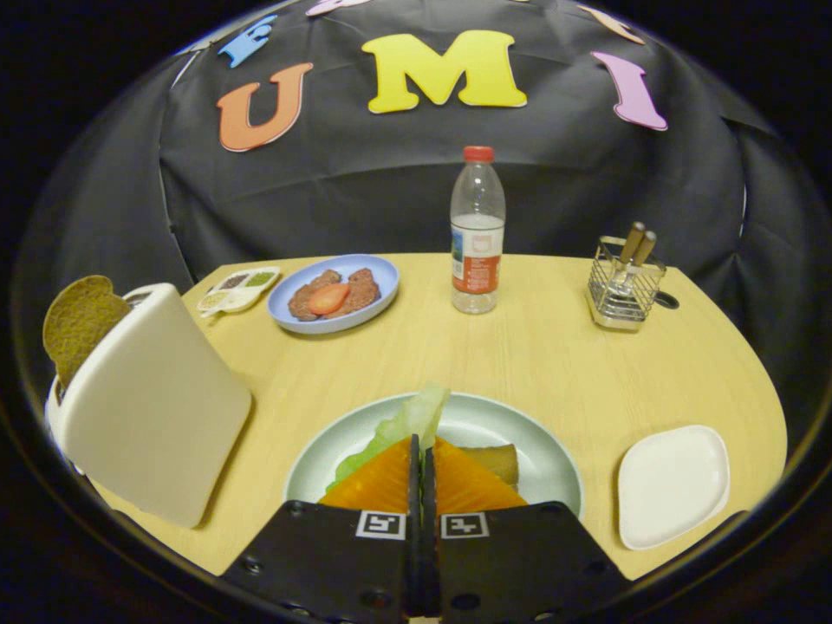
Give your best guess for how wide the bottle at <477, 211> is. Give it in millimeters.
The bottle at <477, 211>: about 60 mm.
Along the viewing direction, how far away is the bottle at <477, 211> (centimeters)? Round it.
Somewhere near 29 cm.
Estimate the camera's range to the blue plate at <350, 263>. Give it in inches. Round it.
Roughly 19 in from the viewpoint.
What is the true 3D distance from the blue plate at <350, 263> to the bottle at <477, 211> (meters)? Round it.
~0.29 m
